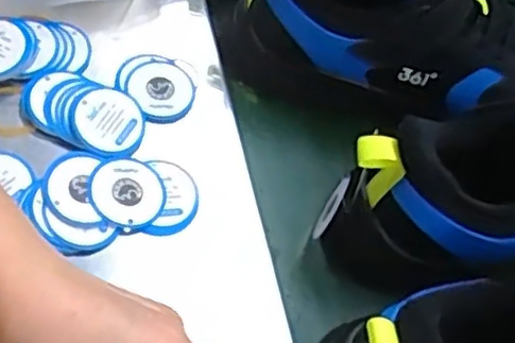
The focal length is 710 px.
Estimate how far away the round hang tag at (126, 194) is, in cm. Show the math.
Edge pixels: (87, 194), (164, 194)
Real size ≈ 4.8 cm
Size in pixels = 164 - 87 = 77 px
Depth = focal length · real size / size in pixels = 710 · 4.8 / 77 = 44.3 cm
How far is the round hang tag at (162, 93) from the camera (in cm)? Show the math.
Edge pixels: (119, 87), (196, 87)
Real size ≈ 5.5 cm
Size in pixels = 196 - 119 = 77 px
Depth = focal length · real size / size in pixels = 710 · 5.5 / 77 = 50.7 cm
